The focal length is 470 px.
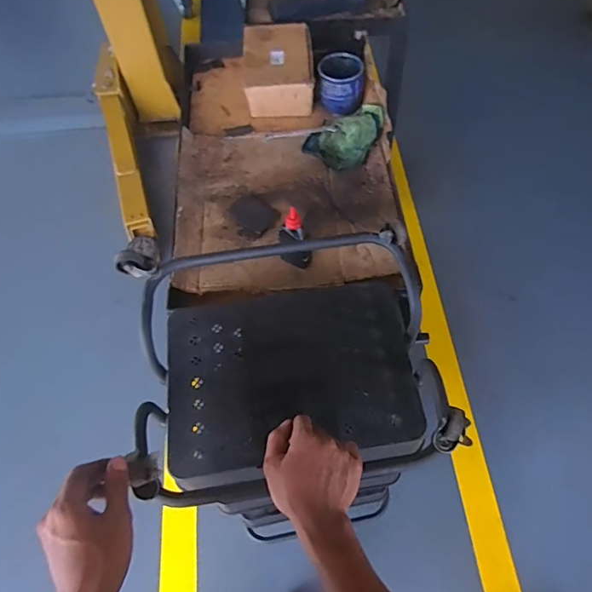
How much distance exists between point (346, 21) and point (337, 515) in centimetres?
132.9

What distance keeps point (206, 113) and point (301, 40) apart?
11.74 inches

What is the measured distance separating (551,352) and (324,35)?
6.544 feet

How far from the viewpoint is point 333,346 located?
2.358 feet

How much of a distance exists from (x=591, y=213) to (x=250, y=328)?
234.7 centimetres

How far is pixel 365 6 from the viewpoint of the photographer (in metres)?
1.42

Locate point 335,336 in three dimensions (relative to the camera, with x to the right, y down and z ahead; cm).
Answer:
(6.2, 6.3, 72.7)

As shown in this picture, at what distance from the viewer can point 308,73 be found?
1.12 meters

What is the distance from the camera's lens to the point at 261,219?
0.99 meters

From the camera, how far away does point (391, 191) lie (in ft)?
3.25

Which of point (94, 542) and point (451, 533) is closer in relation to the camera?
point (94, 542)

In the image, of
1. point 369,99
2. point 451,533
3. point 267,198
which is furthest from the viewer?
point 451,533

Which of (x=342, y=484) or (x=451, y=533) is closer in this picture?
(x=342, y=484)

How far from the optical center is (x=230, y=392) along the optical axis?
2.327ft

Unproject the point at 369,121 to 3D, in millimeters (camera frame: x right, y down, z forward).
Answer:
(166, -386, 1058)

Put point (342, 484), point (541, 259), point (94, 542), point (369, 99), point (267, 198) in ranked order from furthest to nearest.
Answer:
1. point (541, 259)
2. point (369, 99)
3. point (267, 198)
4. point (342, 484)
5. point (94, 542)

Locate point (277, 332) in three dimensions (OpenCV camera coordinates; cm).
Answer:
(-2.7, 5.9, 74.3)

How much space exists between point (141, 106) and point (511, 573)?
2488 mm

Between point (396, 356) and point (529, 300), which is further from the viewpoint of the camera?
point (529, 300)

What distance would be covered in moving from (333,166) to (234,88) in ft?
1.23

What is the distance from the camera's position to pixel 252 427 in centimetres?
67.6

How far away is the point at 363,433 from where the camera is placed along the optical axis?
2.154ft

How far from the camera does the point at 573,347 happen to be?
7.726ft
